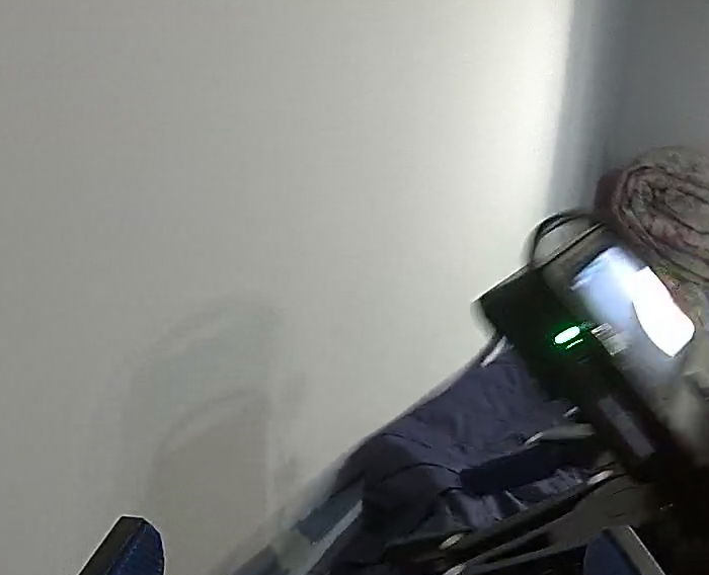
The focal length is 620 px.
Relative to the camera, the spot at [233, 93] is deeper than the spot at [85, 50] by 81 mm.
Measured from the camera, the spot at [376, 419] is 535 mm away.
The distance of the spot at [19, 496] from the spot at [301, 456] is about 238 mm.
